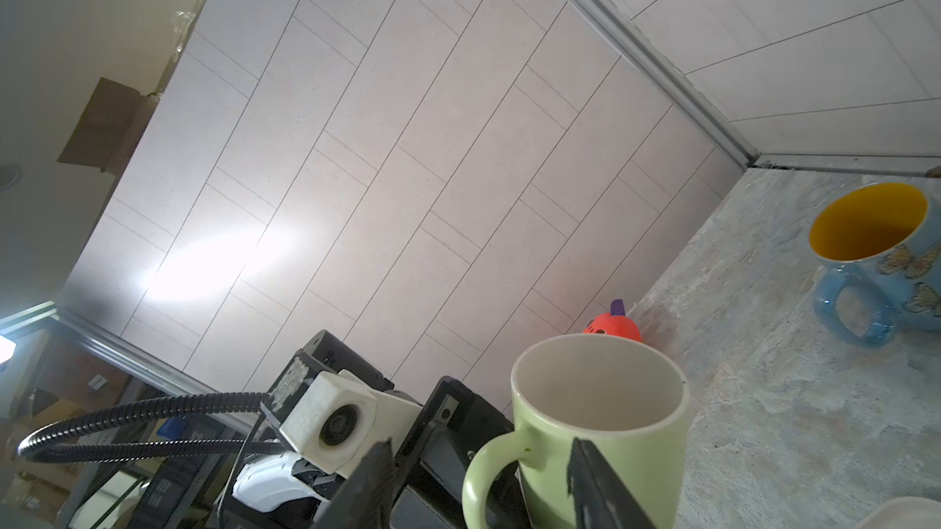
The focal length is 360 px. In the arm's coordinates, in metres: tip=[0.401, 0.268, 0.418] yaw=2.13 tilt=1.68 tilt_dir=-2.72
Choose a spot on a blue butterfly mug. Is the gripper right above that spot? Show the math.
Blue butterfly mug: pixel (901, 260)
Where the gripper would land: below the image
Offset right in the image ~ 0.211 m
Offset up in the image ~ 0.204 m
Image right, in the arm's axes = (cos(yaw), sin(yaw)) = (cos(2.13), sin(2.13)) = (-0.531, 0.848)
Image up, in the arm's axes = (-sin(yaw), cos(yaw)) = (-0.848, -0.531)
Move = offset right * image right + offset up * image up = 0.211 * (-0.531, 0.848) + 0.204 * (-0.848, -0.531) = (-0.285, 0.071) m
Goal = tip + move = (0.401, 0.268) + (-0.285, 0.071) = (0.116, 0.339) m
Length of the move = sqrt((-0.285)**2 + 0.071**2) = 0.294 m
Lined up (within 0.02 m)? 0.294 >= 0.02, so no
